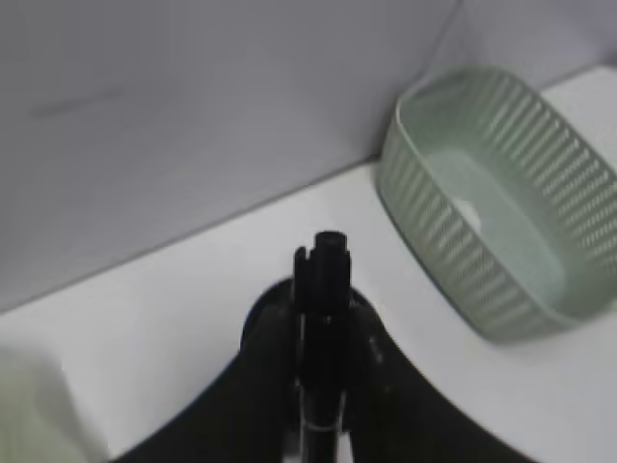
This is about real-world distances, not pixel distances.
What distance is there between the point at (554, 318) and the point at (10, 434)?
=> 32.6 centimetres
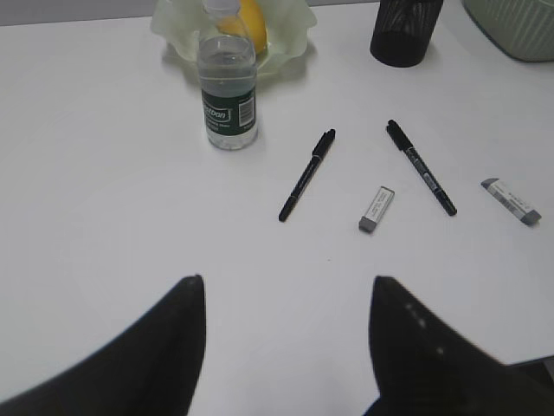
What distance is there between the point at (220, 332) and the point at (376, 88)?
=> 37.2 centimetres
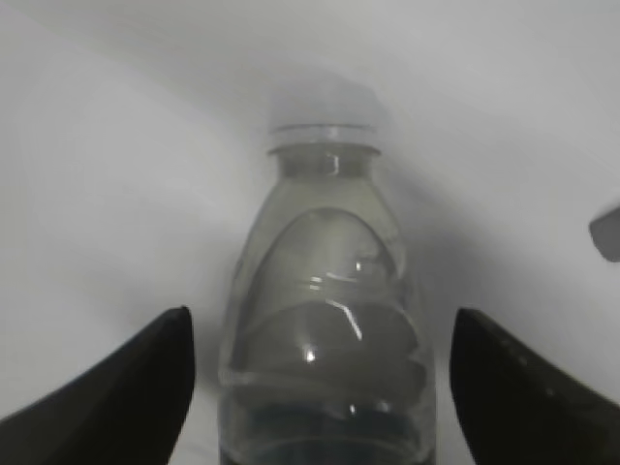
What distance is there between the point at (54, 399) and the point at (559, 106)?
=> 16.8 centimetres
